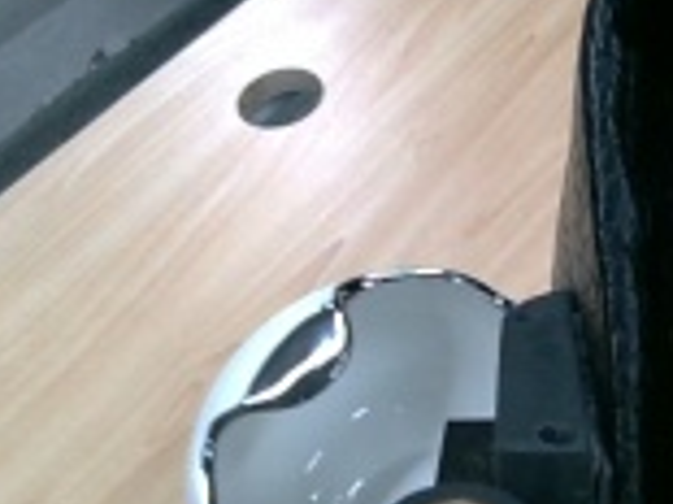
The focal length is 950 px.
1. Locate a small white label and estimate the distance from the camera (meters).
I can't spot any small white label.
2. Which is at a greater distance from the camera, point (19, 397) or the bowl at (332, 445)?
Point (19, 397).
